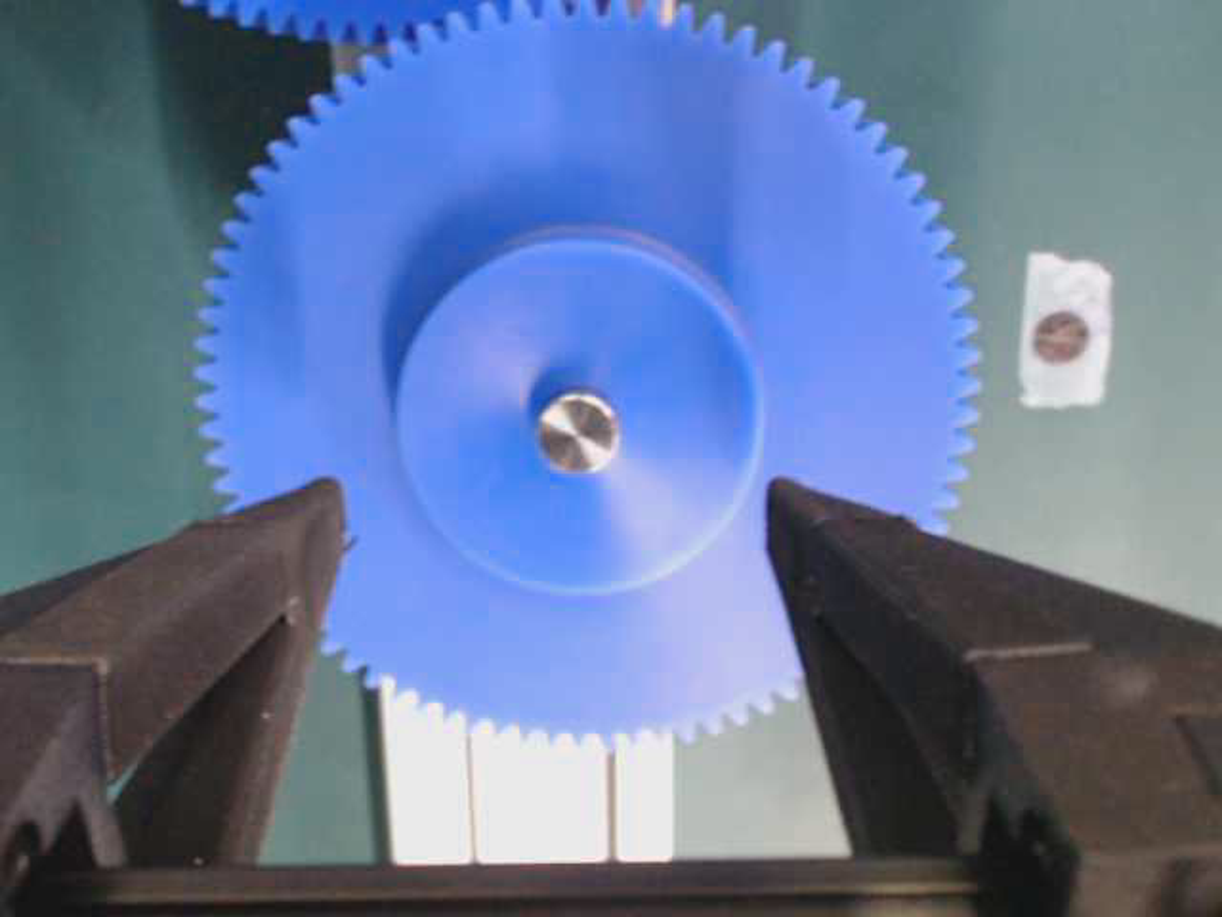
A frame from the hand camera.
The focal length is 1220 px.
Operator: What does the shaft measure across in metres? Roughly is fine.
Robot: approximately 0.01m
